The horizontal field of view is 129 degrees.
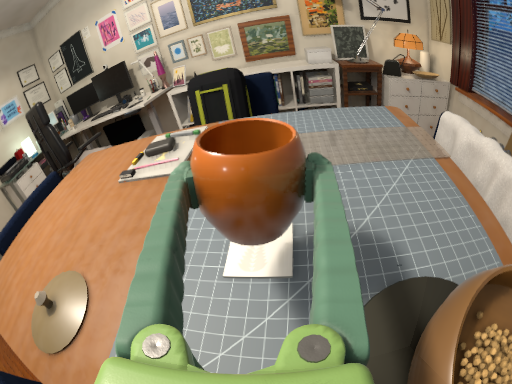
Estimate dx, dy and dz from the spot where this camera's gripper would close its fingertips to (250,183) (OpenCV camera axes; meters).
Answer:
(0.001, 0.011, -0.070)

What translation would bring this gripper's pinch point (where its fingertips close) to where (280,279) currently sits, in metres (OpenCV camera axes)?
(0.037, 0.132, 0.051)

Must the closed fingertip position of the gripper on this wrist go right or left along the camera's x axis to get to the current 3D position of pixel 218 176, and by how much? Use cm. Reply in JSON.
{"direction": "left", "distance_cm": 2.3}

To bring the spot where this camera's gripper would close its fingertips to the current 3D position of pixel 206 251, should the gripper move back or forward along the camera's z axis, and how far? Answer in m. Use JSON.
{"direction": "forward", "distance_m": 0.111}

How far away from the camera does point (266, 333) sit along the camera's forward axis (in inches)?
9.05

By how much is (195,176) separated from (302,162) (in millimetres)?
89

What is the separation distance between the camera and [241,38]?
1816 millimetres

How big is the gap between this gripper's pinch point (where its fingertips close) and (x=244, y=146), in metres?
0.041

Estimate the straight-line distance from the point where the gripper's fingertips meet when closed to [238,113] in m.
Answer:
0.909

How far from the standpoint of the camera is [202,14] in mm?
1668

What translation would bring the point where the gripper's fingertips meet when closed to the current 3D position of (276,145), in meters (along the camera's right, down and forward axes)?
(0.027, -0.034, 0.010)

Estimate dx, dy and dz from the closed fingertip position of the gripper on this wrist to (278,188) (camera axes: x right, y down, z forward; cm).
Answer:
(2.2, 1.4, -6.1)

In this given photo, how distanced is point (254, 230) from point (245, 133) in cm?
11.2

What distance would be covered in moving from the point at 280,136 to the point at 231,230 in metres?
0.110

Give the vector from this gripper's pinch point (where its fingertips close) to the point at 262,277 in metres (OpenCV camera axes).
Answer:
(0.014, 0.130, 0.055)

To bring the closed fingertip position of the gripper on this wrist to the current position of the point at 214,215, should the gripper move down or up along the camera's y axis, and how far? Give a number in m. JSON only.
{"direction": "down", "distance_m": 0.037}

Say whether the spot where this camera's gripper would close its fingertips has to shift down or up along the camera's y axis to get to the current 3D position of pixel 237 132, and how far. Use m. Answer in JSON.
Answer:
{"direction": "up", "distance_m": 0.048}

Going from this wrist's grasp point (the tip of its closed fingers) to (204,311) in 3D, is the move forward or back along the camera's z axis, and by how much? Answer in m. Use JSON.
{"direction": "forward", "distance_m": 0.031}

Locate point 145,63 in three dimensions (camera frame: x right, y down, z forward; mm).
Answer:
(-1206, -1403, 2010)

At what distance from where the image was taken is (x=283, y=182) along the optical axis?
17.2 cm
